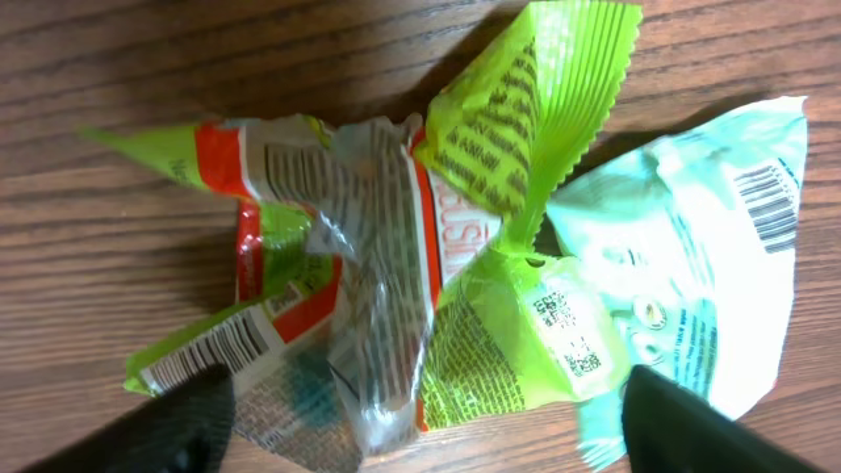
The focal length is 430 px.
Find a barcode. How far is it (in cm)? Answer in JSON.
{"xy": [769, 202], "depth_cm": 11.4}
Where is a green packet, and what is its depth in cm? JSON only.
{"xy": [518, 113], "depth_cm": 8.6}
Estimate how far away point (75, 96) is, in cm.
10.9
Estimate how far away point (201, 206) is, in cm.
12.9
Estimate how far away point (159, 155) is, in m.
0.115
